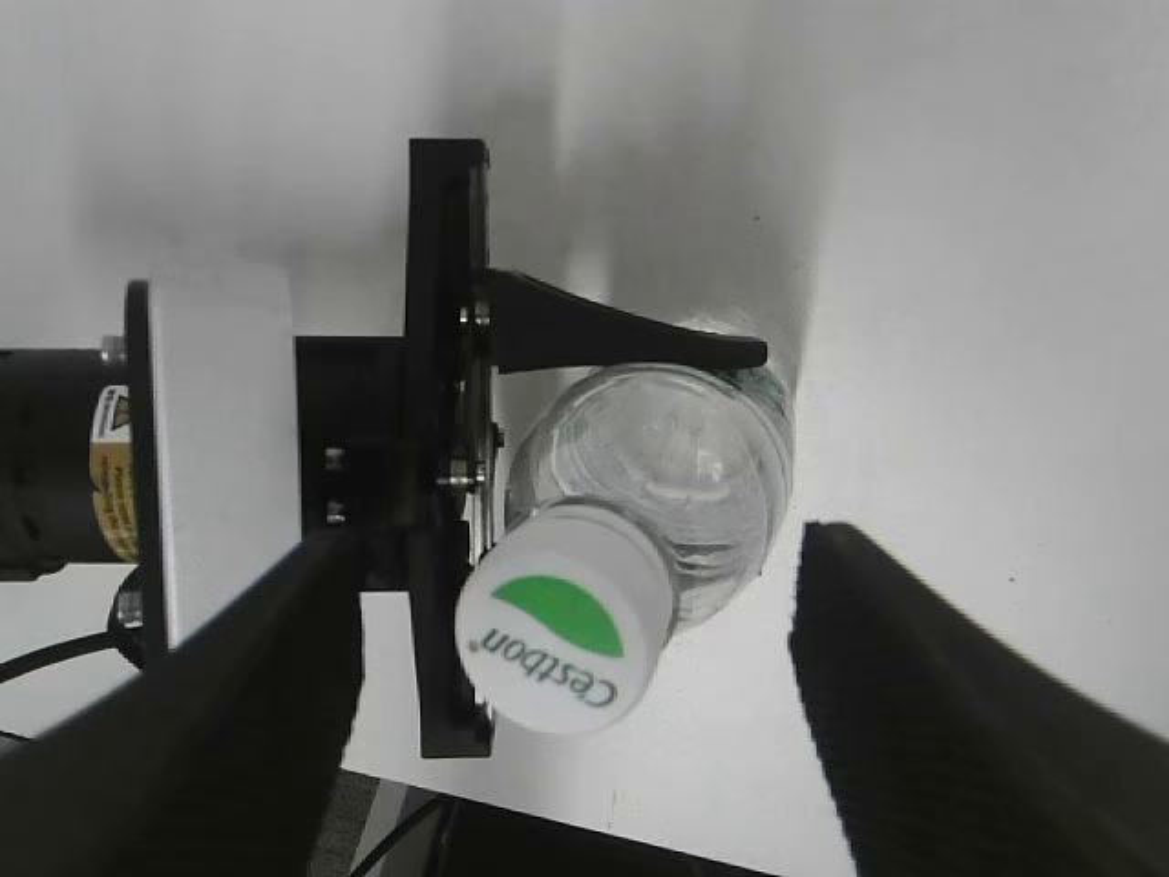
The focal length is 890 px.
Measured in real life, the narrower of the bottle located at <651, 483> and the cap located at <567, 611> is the cap.
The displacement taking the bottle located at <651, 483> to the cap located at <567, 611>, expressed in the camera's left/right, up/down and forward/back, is 1 inch left, 1 inch down and 2 inches back.
